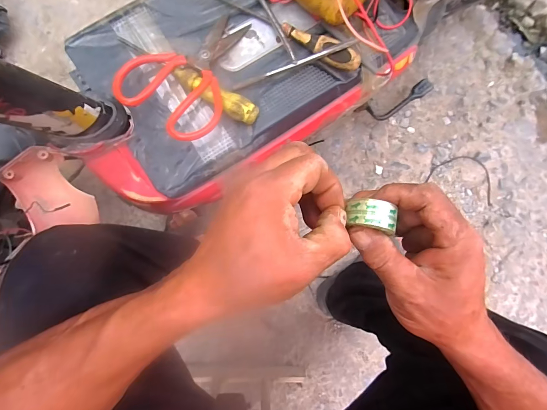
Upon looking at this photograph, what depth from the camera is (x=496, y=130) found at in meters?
0.847

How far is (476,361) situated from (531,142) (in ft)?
2.961

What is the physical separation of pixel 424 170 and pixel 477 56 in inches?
14.21

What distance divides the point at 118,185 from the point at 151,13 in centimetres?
23.9

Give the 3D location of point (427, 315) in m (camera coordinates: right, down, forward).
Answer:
(0.106, 0.076, 0.214)

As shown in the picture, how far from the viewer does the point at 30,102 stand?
0.915 feet

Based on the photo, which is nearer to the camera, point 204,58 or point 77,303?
point 77,303

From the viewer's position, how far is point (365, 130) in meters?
0.814

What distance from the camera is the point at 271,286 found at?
0.624 feet

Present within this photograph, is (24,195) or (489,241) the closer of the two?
(24,195)

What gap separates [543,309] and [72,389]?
106.5cm

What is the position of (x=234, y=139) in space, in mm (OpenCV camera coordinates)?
(-54, -91, 429)

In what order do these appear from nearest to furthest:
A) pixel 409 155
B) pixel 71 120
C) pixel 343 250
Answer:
1. pixel 343 250
2. pixel 71 120
3. pixel 409 155

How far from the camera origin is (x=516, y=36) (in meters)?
0.920

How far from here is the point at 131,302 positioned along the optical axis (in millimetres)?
216

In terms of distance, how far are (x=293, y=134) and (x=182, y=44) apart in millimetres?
194

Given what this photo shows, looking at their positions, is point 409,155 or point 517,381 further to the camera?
point 409,155

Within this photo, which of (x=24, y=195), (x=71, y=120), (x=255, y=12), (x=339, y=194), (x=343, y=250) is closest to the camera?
(x=343, y=250)

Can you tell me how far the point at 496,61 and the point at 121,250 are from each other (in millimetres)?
1041

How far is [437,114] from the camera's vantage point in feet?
2.797

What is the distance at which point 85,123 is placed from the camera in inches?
14.27

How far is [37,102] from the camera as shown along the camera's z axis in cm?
28.3

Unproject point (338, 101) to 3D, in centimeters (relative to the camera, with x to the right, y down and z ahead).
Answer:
(9.8, -15.8, 47.2)
